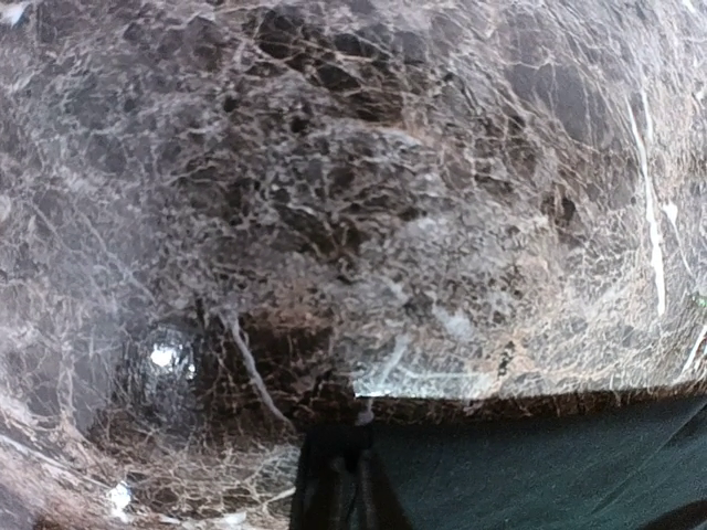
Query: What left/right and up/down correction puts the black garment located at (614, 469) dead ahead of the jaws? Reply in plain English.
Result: 12.1 centimeters to the right and 4.8 centimeters down, roughly.
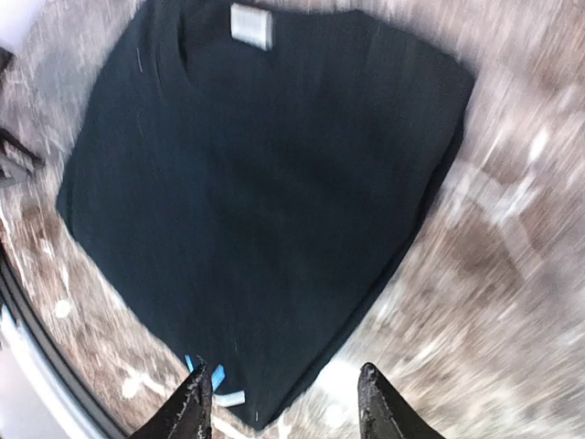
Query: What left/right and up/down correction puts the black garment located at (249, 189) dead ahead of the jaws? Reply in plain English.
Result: 2.2 centimeters to the left and 2.3 centimeters up, roughly.
